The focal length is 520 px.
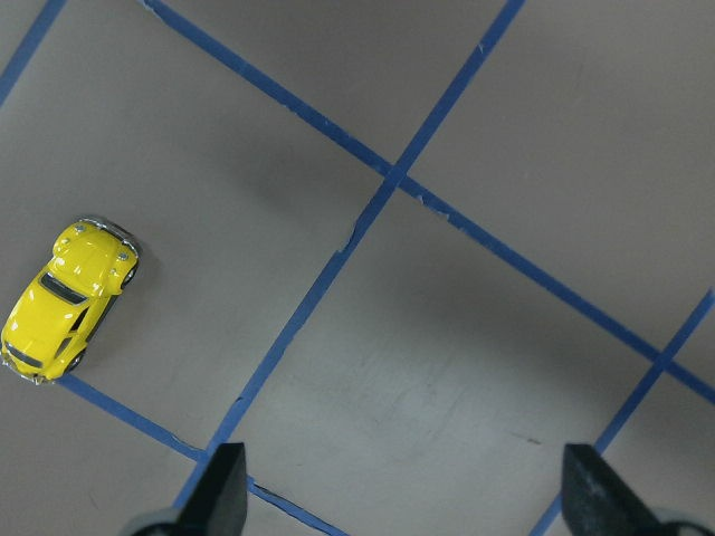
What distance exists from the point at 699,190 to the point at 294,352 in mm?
275

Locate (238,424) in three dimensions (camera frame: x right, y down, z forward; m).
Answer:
(-0.078, 0.100, 0.326)

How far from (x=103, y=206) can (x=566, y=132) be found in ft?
0.92

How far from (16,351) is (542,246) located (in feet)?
1.06

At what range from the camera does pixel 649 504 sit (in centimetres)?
35.3

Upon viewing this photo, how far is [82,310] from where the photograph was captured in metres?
0.30

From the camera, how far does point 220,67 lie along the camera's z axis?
298 mm

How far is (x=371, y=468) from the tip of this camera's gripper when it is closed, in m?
0.19

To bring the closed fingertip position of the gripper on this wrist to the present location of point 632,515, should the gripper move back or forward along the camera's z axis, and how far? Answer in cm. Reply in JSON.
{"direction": "back", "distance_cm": 4.9}

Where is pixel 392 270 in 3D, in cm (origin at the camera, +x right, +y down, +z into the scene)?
(1.9, 0.2, 32.3)

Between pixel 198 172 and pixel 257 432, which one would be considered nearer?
pixel 198 172

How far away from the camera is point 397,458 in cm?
33.4

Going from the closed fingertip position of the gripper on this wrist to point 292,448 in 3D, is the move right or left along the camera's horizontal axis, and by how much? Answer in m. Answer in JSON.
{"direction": "left", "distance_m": 0.057}

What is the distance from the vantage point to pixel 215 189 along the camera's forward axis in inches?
12.01

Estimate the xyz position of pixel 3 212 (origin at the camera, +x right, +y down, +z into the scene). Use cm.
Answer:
(-20.8, -3.2, 29.8)

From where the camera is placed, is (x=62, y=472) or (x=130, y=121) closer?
(x=130, y=121)

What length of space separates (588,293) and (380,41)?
203 millimetres

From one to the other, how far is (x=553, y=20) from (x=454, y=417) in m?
0.25

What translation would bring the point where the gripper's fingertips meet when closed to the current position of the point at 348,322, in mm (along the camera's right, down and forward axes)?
(-21, -24, 161)

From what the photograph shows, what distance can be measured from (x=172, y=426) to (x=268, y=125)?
0.19 m

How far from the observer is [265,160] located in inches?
12.00

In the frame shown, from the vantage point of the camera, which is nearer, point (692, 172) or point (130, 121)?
point (130, 121)

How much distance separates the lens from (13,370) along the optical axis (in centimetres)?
30.7

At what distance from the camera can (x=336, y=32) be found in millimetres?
300

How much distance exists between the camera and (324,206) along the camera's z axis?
1.020ft
